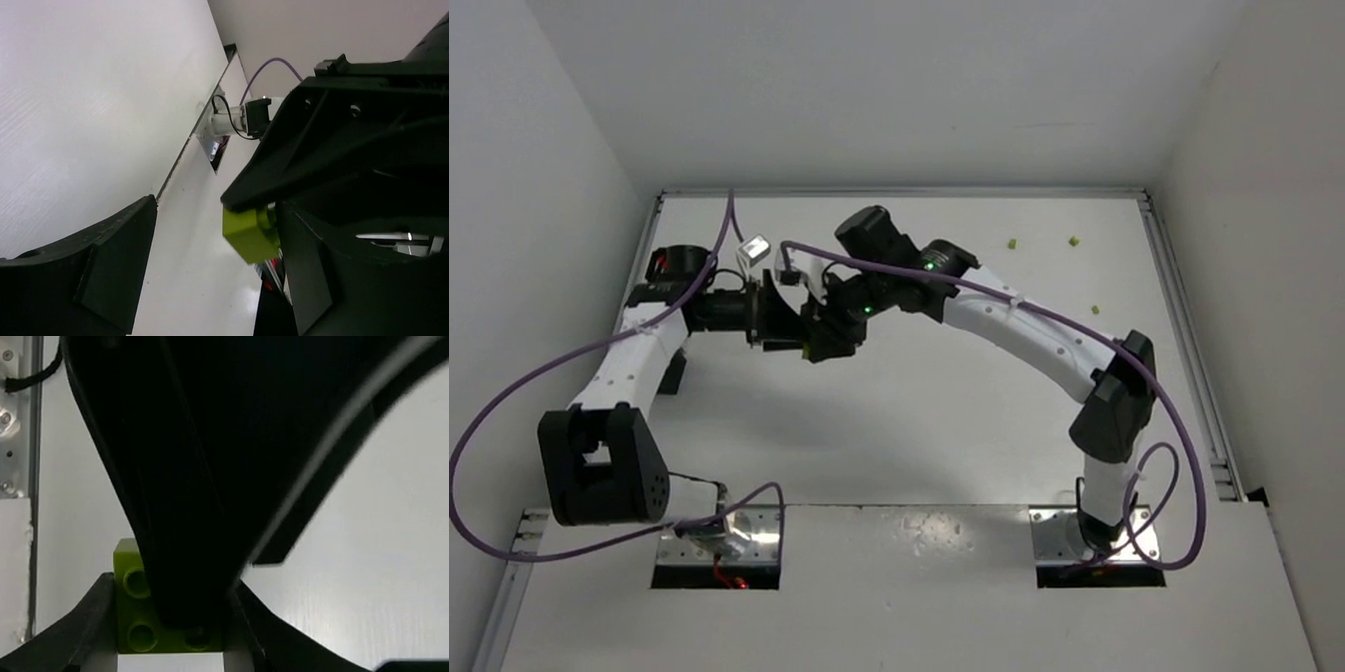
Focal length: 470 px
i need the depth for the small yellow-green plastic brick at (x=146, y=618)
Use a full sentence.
The distance between the lens and the small yellow-green plastic brick at (x=146, y=618) is 12.9 centimeters.
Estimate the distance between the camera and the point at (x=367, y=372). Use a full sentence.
The distance between the lens and the point at (x=367, y=372) is 9.3 centimeters.
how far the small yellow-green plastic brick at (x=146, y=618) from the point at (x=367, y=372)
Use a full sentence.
The point at (x=367, y=372) lies at a distance from the small yellow-green plastic brick at (x=146, y=618) of about 8.4 centimeters.
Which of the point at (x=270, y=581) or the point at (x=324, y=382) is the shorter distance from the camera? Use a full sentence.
Between the point at (x=270, y=581) and the point at (x=324, y=382), the one that comes first in depth is the point at (x=324, y=382).
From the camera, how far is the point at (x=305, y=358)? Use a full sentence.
In camera coordinates, the point at (x=305, y=358) has a depth of 9.5 centimeters.
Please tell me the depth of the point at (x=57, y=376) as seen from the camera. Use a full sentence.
The point at (x=57, y=376) has a depth from the camera of 41.7 centimeters.
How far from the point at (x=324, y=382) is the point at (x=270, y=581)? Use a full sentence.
The point at (x=270, y=581) and the point at (x=324, y=382) are 30.1 centimeters apart.
